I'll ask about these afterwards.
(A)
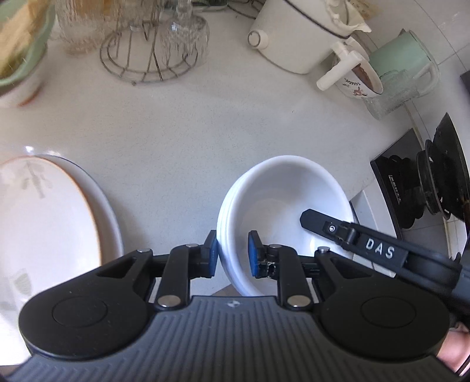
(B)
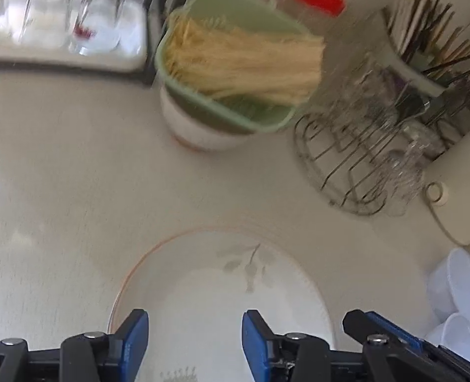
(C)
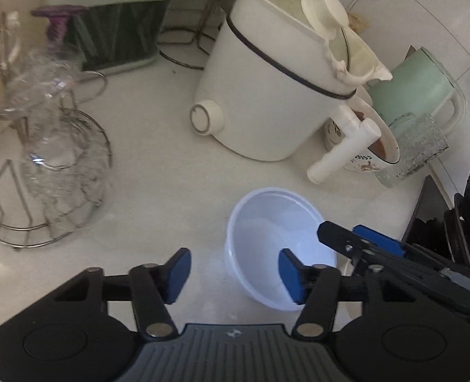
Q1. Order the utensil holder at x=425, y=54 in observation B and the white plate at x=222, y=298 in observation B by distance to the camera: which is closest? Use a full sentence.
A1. Of the utensil holder at x=425, y=54 in observation B and the white plate at x=222, y=298 in observation B, the shallower in depth is the white plate.

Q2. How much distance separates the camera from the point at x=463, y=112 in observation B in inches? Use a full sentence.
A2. In camera coordinates, the point at x=463, y=112 in observation B has a depth of 27.6 inches.

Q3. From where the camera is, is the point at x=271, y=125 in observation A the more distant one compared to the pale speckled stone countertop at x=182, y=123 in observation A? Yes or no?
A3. Yes

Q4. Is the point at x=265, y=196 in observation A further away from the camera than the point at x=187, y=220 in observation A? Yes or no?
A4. No

